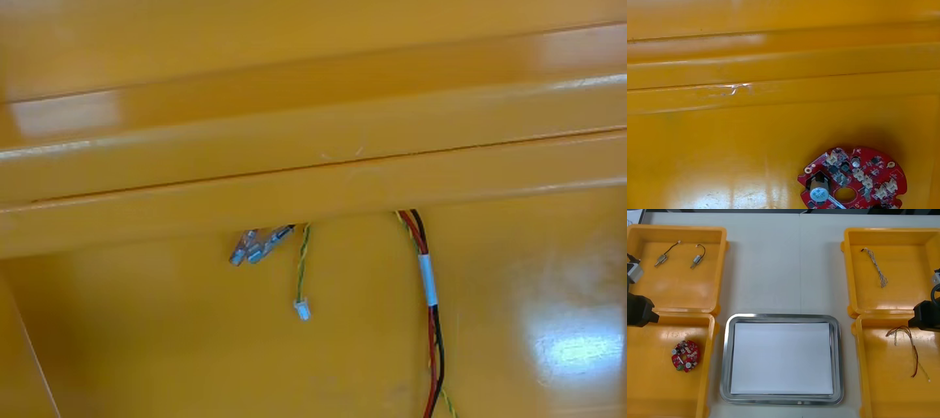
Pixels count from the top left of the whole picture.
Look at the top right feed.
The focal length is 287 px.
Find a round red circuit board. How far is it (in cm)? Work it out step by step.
Position in the image: (853, 193)
Opposite edges: (805, 189), (905, 183)
Size in the image = √((905 − 805)² + (189 − 183)²) = 100 px
Real size ≈ 8.6 cm
Distance from the camera = focal length × real size ÷ size in the image = 287 × 8.6 ÷ 100 = 24.7 cm
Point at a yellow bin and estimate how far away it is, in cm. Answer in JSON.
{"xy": [736, 166], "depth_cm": 24.9}
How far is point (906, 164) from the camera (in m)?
0.26
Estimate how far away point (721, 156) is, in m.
0.24
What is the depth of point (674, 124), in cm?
23.3
